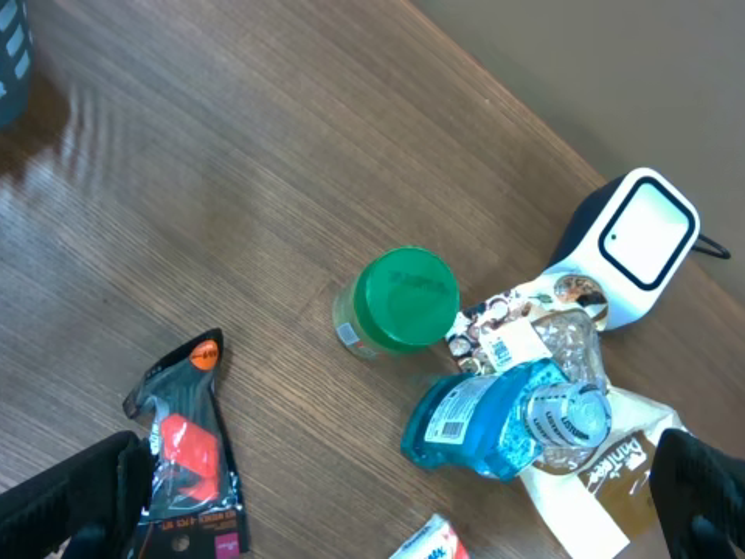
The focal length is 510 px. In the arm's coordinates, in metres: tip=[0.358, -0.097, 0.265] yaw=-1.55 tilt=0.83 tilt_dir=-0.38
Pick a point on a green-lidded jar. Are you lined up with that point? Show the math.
Green-lidded jar: at (395, 308)
Where the gripper would land if it went straight down: (238, 438)
Offset right in the image ≈ 0.078 m
Offset up in the image ≈ 0.079 m
Image right, in the arm's axes = (cos(yaw), sin(yaw)) = (cos(-1.55), sin(-1.55)) = (0.021, -1.000)
Image up, in the arm's axes = (-sin(yaw), cos(yaw)) = (1.000, 0.021)
Move = offset right × image right + offset up × image up = 0.078 × (0.021, -1.000) + 0.079 × (1.000, 0.021) = (0.081, -0.076) m
Target = tip + move = (0.358, -0.097) + (0.081, -0.076) = (0.439, -0.173) m
Distance to move = √(0.081² + (-0.076)²) = 0.111 m
Lined up (within 0.02 m)? 0.111 ≥ 0.02, so no
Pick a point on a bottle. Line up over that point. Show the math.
Bottle: at (485, 424)
Where the gripper would land if it went straight down: (238, 438)
Offset right in the image ≈ 0.119 m
Offset up in the image ≈ 0.010 m
Image right, in the arm's axes = (cos(yaw), sin(yaw)) = (cos(-1.55), sin(-1.55)) = (0.021, -1.000)
Image up, in the arm's axes = (-sin(yaw), cos(yaw)) = (1.000, 0.021)
Move = offset right × image right + offset up × image up = 0.119 × (0.021, -1.000) + 0.010 × (1.000, 0.021) = (0.012, -0.119) m
Target = tip + move = (0.358, -0.097) + (0.012, -0.119) = (0.370, -0.216) m
Distance to move = √(0.012² + (-0.119)²) = 0.120 m
Lined up already (within 0.02 m)? 0.120 ≥ 0.02, so no
